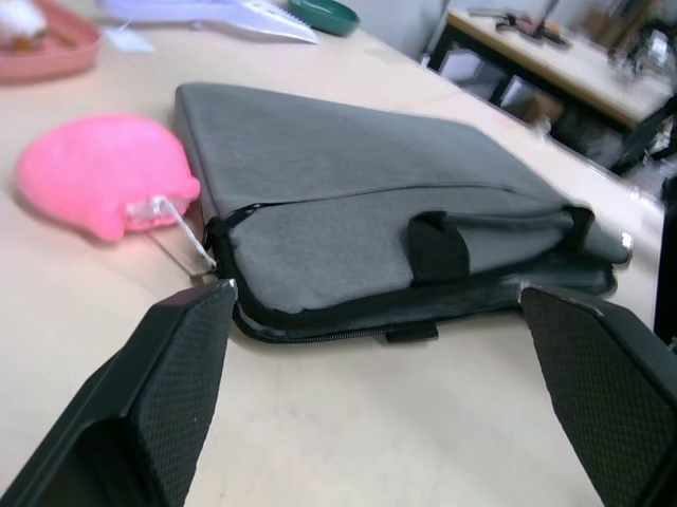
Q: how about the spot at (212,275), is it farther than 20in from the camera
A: No
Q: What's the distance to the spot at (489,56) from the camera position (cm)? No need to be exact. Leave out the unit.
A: 106
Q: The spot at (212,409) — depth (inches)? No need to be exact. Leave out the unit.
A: 3
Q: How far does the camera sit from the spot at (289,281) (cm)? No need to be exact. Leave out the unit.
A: 24
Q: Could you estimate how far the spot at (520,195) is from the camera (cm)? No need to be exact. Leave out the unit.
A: 38
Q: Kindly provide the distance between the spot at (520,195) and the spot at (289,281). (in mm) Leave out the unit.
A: 254
